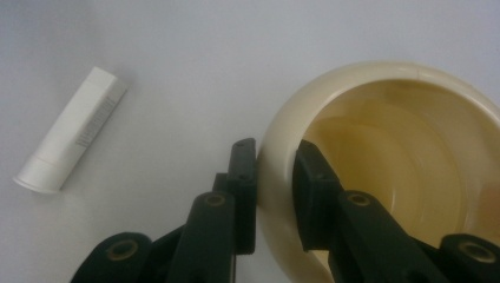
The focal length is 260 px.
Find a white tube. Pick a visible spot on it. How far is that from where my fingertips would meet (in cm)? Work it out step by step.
Where the fingertips would meet: at (269, 156), depth ≈ 11.2 cm
White tube: at (72, 129), depth ≈ 16.9 cm
Ahead = object depth − fingertip depth = 16.9 − 11.2 = 5.7 cm
Right of the fingertips ≈ -12.6 cm
Down from the fingertips ≈ -1.5 cm
Straight-line distance = √(ahead² + right² + down²) = √(5.7² + (-12.6)² + (-1.5)²) = 13.9 cm
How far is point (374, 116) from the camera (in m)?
0.124
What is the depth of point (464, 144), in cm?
9.3
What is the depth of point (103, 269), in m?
0.050
